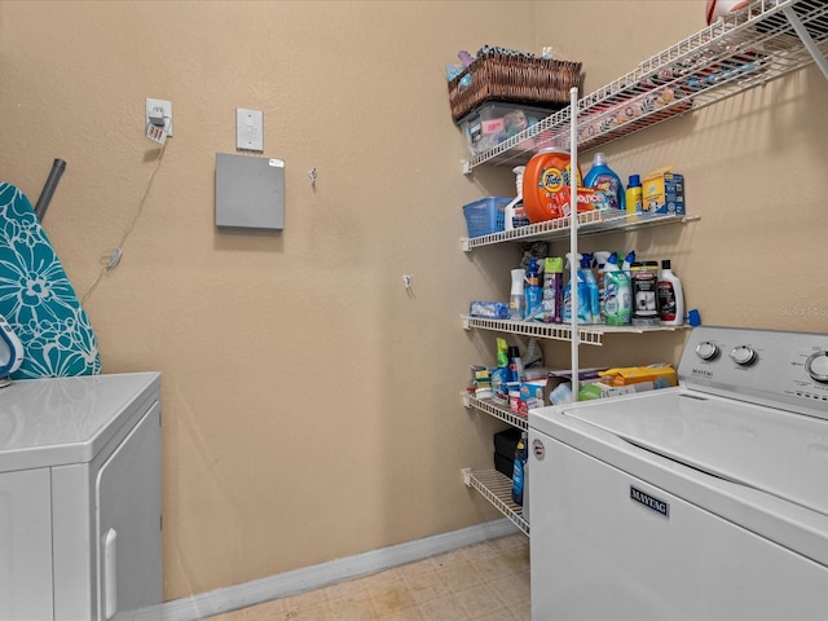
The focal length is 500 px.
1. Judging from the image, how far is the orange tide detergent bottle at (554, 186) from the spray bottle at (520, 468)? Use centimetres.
88.0 cm
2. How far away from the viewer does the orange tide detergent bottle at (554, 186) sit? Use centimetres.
148.9 cm
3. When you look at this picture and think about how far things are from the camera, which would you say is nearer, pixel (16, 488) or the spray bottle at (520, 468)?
Pixel (16, 488)
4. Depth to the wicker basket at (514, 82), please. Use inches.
62.7 in
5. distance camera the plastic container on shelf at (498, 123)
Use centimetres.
168.2 cm
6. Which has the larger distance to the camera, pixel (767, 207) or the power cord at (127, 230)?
The power cord at (127, 230)
